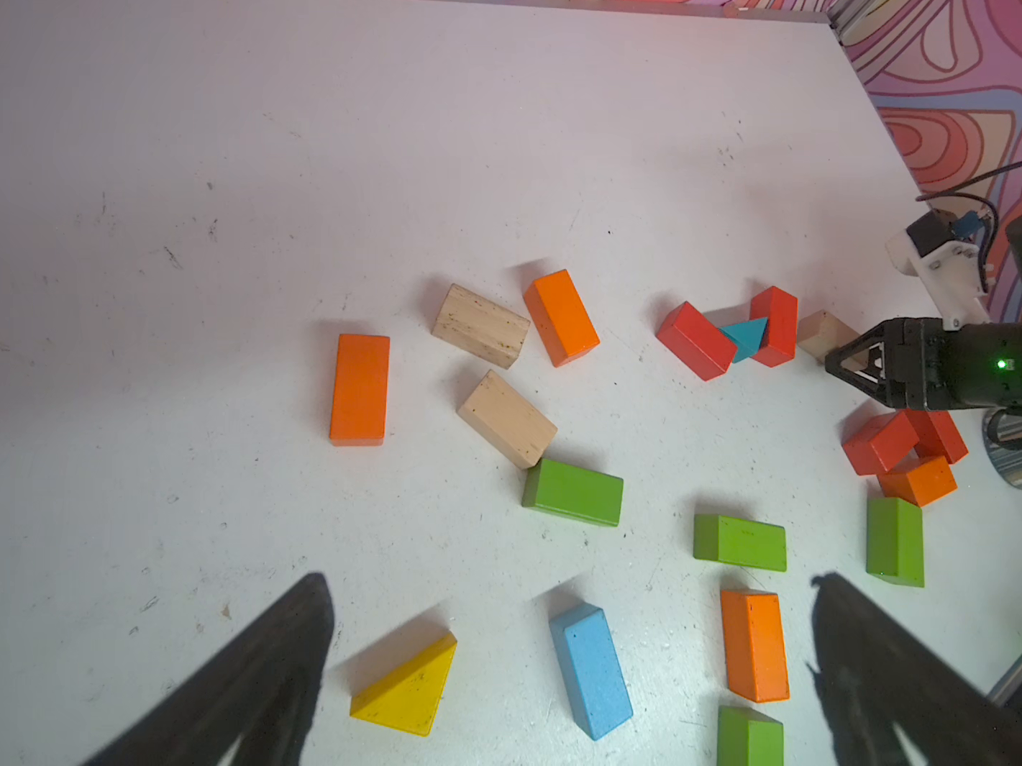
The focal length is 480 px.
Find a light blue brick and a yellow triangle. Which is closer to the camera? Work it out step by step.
Light blue brick: at (590, 668), depth ≈ 28.4 cm
Yellow triangle: at (407, 686), depth ≈ 25.0 cm
Compare the depths: 25.0 < 28.4
Answer: yellow triangle
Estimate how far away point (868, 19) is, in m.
0.714
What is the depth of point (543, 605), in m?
0.311
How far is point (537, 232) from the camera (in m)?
0.400
